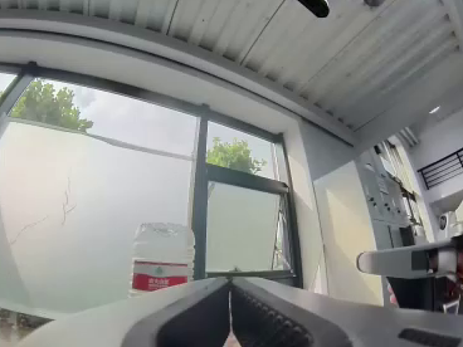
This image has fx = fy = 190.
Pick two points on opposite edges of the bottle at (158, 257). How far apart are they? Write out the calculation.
True size ≈ 22.1 cm
Edges: (132, 257), (193, 257)
Size in pixels = 193 - 132 = 61 px
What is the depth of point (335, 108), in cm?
207.9
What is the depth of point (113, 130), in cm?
129.7
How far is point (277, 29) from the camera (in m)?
1.300
